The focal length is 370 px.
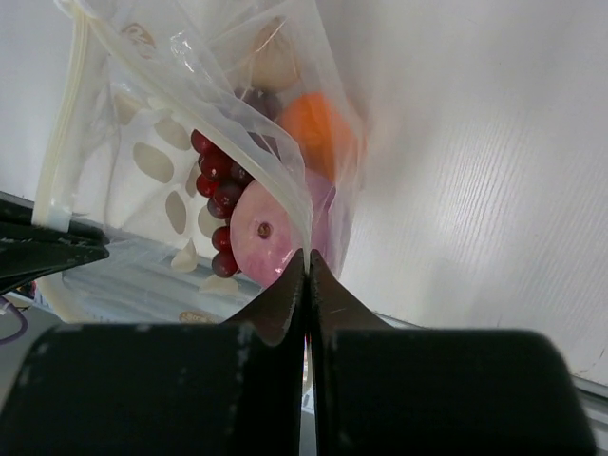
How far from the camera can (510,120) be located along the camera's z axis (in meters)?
0.313

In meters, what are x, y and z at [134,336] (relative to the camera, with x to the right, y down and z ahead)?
(-0.014, 0.011, 0.033)

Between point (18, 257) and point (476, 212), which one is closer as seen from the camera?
point (18, 257)

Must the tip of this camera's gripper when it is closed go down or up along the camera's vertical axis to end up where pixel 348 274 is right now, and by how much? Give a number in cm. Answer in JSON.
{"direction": "down", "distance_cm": 4.1}

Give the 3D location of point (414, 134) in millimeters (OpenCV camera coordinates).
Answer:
(113, -79, 338)

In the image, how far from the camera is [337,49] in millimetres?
337

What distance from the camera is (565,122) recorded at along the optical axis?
30.2 centimetres

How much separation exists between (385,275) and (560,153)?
0.634ft

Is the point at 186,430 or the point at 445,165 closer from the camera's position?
the point at 186,430

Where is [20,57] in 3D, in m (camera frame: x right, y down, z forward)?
(-0.313, -0.186, 0.430)

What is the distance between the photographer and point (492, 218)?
33.7 centimetres

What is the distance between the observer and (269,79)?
0.327m

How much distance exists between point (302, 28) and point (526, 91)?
20.1 centimetres

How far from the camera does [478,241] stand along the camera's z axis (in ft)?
1.134

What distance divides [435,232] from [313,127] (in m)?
0.162

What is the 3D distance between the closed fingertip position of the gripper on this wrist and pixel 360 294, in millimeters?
260

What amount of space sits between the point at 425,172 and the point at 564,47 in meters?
0.147

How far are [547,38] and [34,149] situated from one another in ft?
1.832

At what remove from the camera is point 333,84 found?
0.328 metres

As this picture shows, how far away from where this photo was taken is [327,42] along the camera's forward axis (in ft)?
1.061

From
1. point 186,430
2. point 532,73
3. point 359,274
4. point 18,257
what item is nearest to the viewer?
point 186,430

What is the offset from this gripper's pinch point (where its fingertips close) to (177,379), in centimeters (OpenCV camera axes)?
(-0.8, -0.4, -12.0)

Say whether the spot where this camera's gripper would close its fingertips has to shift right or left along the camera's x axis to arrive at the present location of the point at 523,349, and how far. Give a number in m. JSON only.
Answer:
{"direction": "right", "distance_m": 0.021}

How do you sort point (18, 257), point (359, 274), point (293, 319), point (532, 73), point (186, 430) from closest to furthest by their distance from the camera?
point (186, 430), point (293, 319), point (18, 257), point (532, 73), point (359, 274)

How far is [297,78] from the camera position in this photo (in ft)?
1.070

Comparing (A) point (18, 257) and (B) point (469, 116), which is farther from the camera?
(B) point (469, 116)

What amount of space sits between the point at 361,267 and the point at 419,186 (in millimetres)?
102
